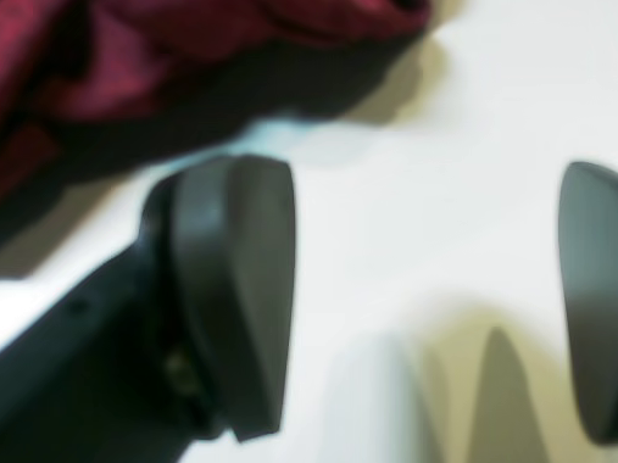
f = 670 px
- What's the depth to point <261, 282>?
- 0.091 m.
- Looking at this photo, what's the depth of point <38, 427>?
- 0.068 m.
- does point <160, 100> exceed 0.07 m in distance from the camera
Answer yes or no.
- Yes.
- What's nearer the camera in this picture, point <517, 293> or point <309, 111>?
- Point <517, 293>.
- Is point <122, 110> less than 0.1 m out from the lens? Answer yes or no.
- No.
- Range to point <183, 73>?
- 0.167 m.
